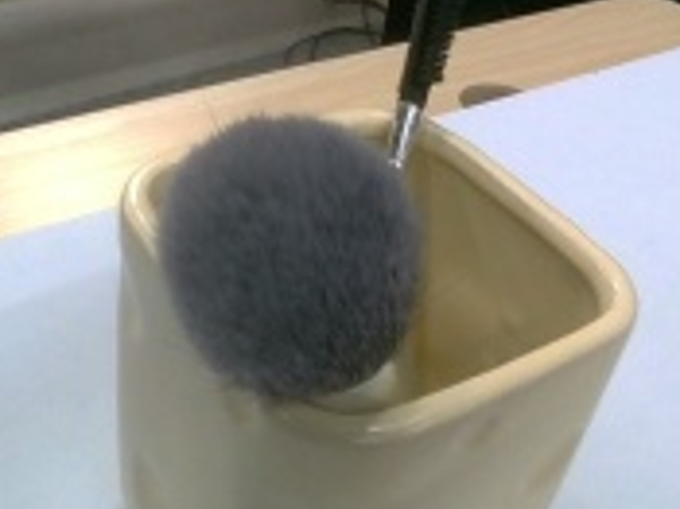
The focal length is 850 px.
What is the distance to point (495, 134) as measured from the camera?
416mm

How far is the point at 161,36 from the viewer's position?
5.724ft

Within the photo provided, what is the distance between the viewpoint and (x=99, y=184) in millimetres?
371

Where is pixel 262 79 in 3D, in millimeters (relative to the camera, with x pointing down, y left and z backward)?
(-99, 44, -466)

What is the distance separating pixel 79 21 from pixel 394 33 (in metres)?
0.622

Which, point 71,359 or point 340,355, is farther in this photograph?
point 71,359

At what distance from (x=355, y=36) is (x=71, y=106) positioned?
75.4 cm

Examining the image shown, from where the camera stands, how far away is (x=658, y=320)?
32.6 centimetres

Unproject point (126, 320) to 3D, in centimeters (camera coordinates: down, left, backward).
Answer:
(1.3, 4.4, -17.2)

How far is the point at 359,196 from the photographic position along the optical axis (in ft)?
0.317

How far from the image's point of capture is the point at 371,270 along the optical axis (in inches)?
3.74

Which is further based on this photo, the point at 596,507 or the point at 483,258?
the point at 596,507

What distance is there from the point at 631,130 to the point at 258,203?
38.1 centimetres

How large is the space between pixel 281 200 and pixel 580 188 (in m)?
0.316

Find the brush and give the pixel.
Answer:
(293, 250)

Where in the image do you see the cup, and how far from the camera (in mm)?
[371, 429], 127 mm

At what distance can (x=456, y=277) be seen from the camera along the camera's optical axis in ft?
0.672

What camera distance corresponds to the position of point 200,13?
178.4cm

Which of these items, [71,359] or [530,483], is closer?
[530,483]
